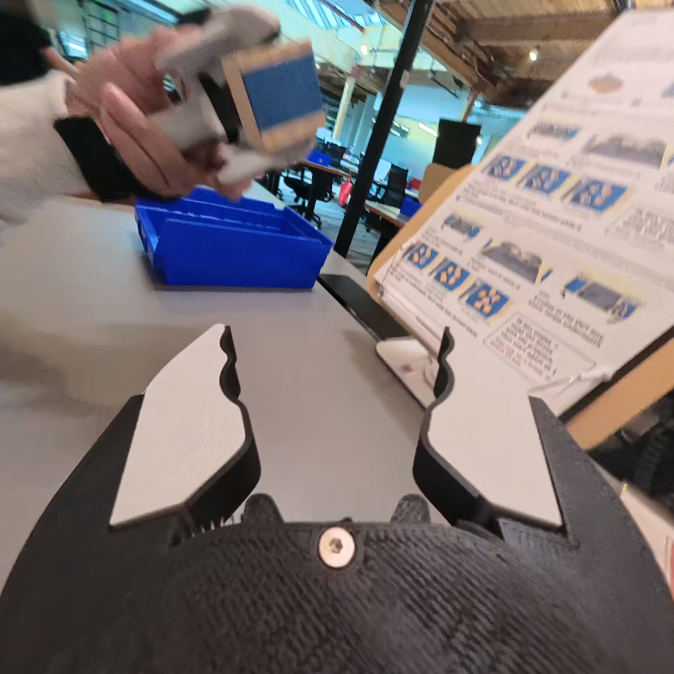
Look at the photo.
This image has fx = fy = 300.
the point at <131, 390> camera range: 28.3 cm
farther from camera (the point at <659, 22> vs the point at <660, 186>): the point at <659, 22>
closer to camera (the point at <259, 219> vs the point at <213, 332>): the point at <213, 332>
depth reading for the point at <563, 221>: 32.0 cm
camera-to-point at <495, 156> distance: 40.0 cm
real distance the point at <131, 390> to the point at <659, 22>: 69.6 cm
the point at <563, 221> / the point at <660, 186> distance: 7.4 cm
